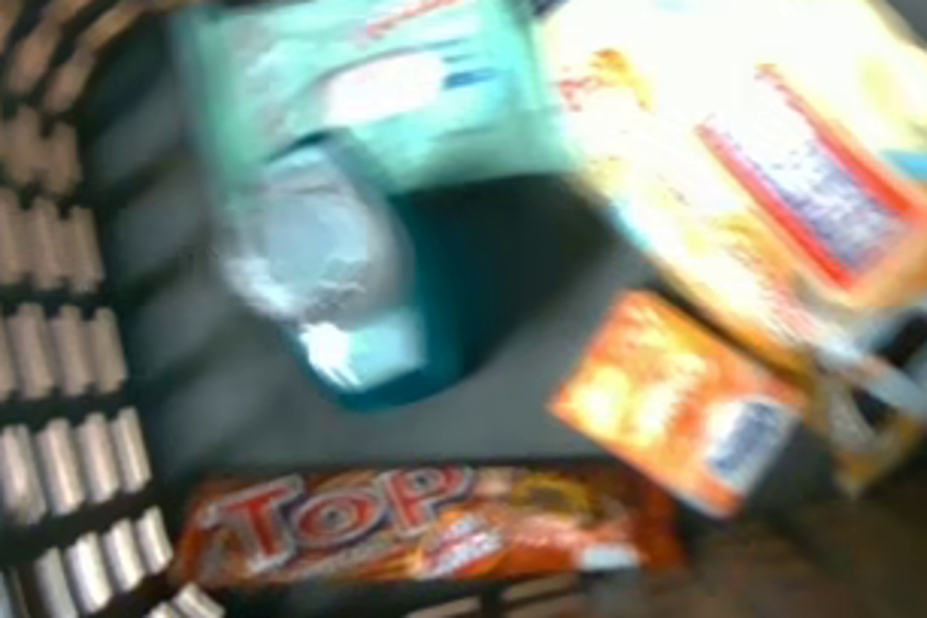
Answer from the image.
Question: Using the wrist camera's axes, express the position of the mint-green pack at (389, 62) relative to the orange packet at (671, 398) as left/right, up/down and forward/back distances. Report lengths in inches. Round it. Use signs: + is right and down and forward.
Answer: -4, -5, 0

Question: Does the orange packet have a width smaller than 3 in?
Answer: Yes.

